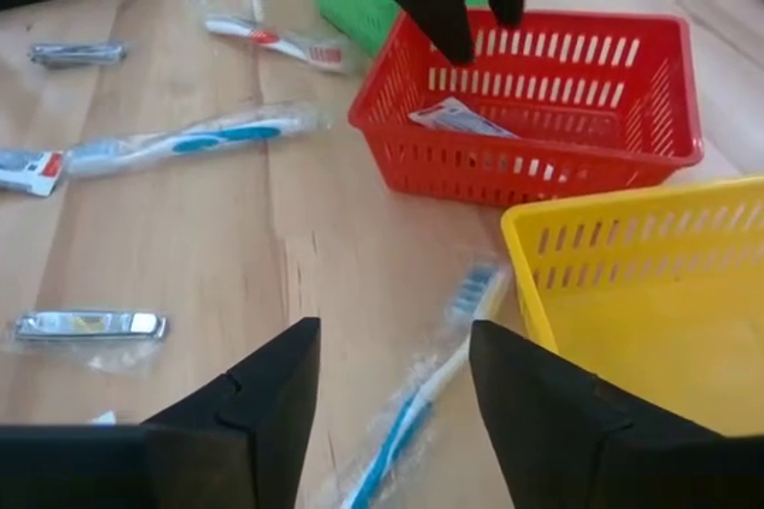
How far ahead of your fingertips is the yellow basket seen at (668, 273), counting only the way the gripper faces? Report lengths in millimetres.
98 mm.
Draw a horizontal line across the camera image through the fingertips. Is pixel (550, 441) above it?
No.
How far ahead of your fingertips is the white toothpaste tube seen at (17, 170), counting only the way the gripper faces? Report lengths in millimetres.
212 mm.
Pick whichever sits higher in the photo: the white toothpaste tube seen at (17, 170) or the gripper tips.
The white toothpaste tube seen at (17, 170).
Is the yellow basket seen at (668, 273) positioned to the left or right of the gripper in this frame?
Right.
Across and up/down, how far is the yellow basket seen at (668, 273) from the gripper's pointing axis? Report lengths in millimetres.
Right: 130 mm, then down: 25 mm.
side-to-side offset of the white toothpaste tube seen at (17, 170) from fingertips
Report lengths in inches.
Left: 9.6 in.
